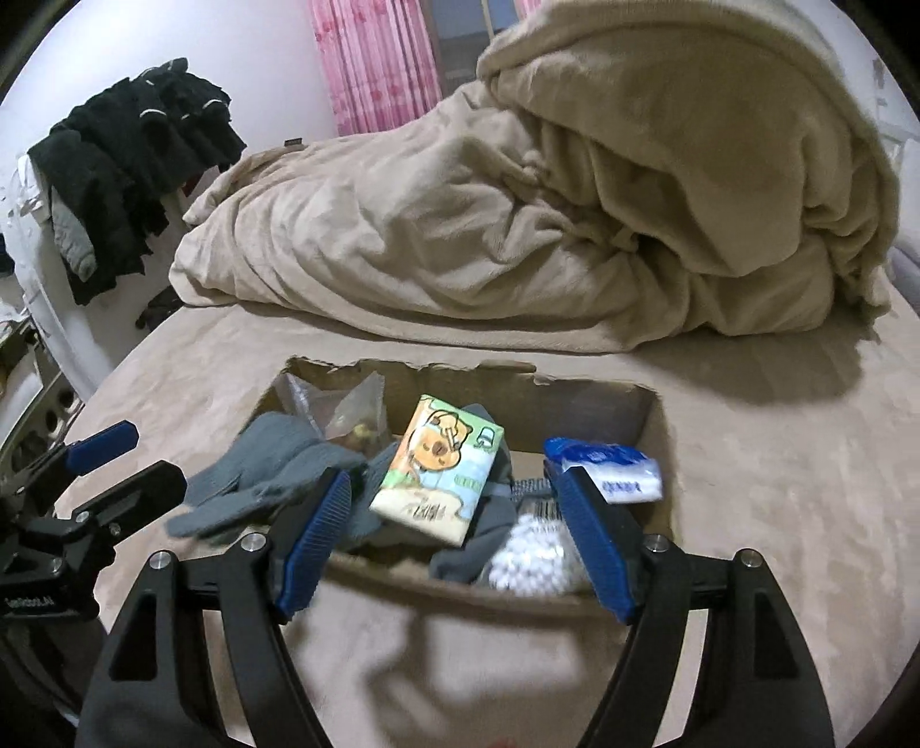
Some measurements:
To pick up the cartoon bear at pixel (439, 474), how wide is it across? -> ~45 mm.
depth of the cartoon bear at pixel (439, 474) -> ~161 mm.
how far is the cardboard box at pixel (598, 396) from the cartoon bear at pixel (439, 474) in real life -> ~104 mm.
